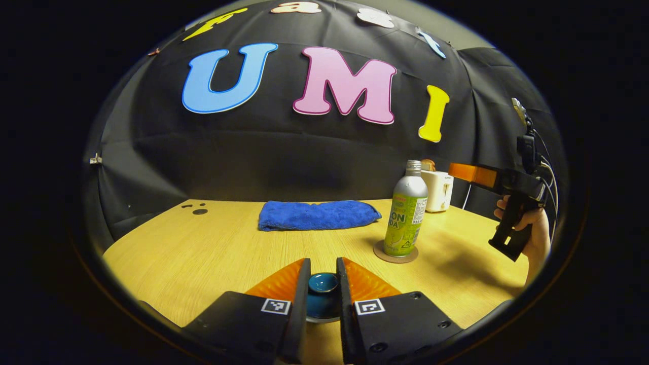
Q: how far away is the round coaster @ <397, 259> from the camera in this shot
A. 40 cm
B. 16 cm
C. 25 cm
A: C.
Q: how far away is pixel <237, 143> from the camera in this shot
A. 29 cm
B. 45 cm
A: B.
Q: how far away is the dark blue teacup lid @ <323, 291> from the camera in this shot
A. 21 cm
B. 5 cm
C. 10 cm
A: C.
